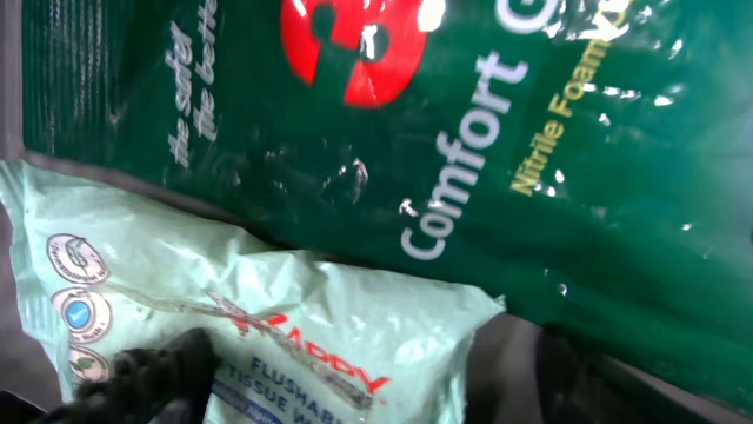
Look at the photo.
Query: Is the fingertip distance to the glossy green plastic packet at pixel x=492, y=145 shorter than 0.1 meters? True or false?
Result: true
